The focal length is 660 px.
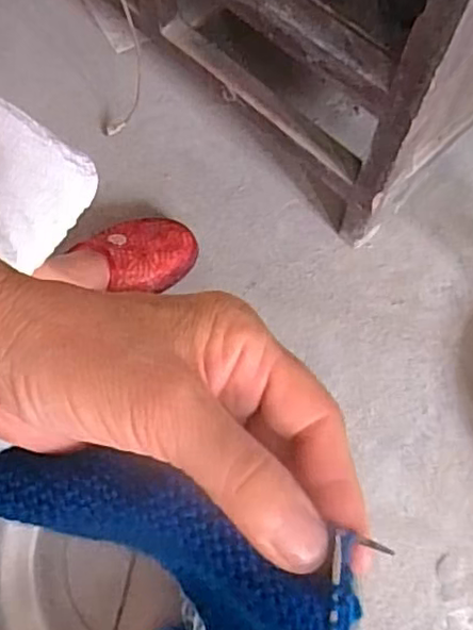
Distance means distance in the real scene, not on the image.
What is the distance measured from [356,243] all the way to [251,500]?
1.907ft

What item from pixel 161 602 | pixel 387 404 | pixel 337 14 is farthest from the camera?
pixel 387 404

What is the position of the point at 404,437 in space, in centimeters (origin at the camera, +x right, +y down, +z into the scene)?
(15.7, 11.2, 69.2)

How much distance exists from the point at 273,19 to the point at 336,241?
0.279 m

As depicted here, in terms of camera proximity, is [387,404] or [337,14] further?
[387,404]

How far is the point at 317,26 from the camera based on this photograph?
0.515 metres

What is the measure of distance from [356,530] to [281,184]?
1.945 ft

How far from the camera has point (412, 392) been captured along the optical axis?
705 millimetres

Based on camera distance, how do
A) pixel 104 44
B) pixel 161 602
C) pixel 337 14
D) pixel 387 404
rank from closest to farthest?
pixel 337 14, pixel 161 602, pixel 387 404, pixel 104 44

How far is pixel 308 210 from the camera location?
0.750m

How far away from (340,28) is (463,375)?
0.374 metres

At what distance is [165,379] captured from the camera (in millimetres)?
190

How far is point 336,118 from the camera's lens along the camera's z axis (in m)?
0.810

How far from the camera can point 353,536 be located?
205mm

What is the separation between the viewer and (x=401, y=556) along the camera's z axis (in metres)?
0.658

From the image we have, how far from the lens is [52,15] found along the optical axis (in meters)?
0.851

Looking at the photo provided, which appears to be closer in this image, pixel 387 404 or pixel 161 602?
pixel 161 602

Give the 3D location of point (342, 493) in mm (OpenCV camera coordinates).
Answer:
(29, 50, 209)

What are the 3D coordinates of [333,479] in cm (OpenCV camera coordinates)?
(2.7, 4.6, 21.0)

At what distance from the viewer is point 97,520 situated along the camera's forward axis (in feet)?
0.722

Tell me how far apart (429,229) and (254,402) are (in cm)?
59.7

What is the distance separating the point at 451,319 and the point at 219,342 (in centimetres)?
57.0
